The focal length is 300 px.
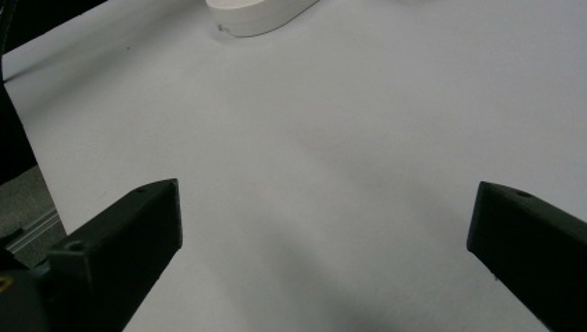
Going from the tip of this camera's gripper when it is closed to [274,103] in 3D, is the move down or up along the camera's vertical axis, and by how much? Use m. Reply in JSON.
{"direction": "up", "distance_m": 0.056}

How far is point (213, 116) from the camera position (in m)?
0.236

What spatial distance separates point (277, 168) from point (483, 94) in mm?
135

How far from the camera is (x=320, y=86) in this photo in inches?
8.89

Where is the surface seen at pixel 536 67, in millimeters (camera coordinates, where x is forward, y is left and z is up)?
(186, -153, 62)

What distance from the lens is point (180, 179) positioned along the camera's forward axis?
206mm

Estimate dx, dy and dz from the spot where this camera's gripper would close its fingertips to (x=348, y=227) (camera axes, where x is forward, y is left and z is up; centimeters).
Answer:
(4.5, -2.0, -2.4)

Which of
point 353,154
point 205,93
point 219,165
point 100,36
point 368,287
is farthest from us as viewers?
point 100,36

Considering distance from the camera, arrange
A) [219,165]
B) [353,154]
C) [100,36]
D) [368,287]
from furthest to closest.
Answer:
[100,36]
[219,165]
[353,154]
[368,287]

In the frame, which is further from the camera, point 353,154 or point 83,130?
point 83,130

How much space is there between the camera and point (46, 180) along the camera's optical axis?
0.796 feet

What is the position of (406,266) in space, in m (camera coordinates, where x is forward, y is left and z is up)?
(0.139, -0.053, -0.046)

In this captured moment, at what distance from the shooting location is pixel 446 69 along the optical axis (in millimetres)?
204

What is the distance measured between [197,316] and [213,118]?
0.142 metres

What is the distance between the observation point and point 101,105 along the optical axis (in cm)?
28.8

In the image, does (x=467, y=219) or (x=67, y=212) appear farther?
(x=67, y=212)

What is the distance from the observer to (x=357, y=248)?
0.149m

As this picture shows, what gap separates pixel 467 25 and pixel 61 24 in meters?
0.580

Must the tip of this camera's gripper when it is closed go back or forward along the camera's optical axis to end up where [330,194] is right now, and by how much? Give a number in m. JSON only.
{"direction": "forward", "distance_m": 0.058}

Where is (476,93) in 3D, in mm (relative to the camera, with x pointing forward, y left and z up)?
(186, -115, 46)

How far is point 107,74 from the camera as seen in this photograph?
32.2 centimetres

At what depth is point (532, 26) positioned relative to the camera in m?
0.207

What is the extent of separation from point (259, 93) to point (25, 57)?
0.394 m

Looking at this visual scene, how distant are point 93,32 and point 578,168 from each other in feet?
1.684

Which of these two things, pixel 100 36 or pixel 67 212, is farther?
pixel 100 36

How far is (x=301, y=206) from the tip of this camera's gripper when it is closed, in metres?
0.061

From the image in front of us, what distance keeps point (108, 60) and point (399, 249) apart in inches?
14.35
